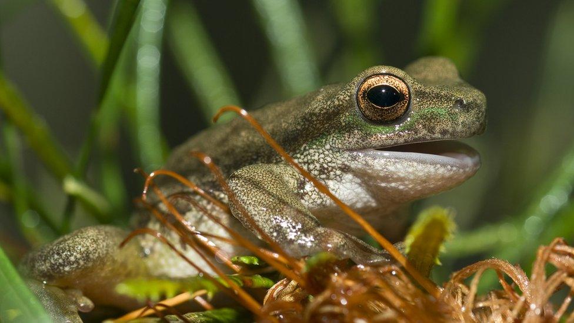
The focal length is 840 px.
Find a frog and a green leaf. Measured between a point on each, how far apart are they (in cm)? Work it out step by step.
Frog: at (327, 141), depth ≈ 6.6 cm
Green leaf: at (185, 285), depth ≈ 5.4 cm
Offset in the image plane ≈ 1.4 cm
Depth offset = 6.6 − 5.4 = 1.2 cm
Total distance = √(offset in the image plane² + depth offset²) = √(1.4² + 1.2²) = 1.8 cm
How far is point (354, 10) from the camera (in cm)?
8.5
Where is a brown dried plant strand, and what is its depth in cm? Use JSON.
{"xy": [339, 202], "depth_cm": 5.7}
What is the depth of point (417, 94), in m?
0.063
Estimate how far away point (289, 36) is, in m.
0.084
